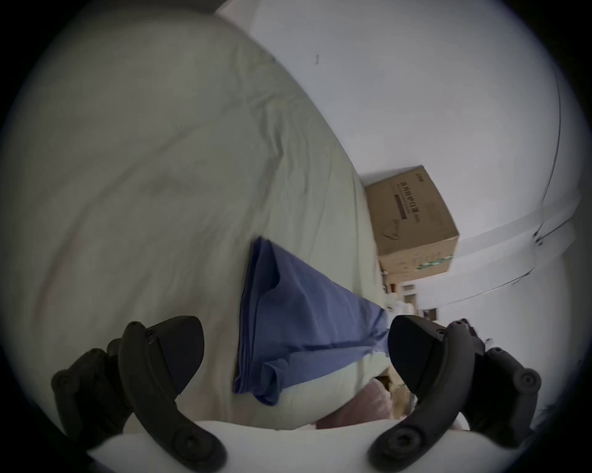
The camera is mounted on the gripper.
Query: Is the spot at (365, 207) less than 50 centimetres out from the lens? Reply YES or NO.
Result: NO.
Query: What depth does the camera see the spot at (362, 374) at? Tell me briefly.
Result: Around 39.3 centimetres.
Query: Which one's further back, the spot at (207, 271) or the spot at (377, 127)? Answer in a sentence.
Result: The farther one is the spot at (377, 127).
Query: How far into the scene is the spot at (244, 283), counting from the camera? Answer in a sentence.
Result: I'd estimate 15.9 centimetres.
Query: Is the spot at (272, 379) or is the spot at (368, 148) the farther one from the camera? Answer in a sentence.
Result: I think the spot at (368, 148).
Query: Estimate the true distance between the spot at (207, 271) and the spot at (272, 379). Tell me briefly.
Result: Looks like 13.2 centimetres.
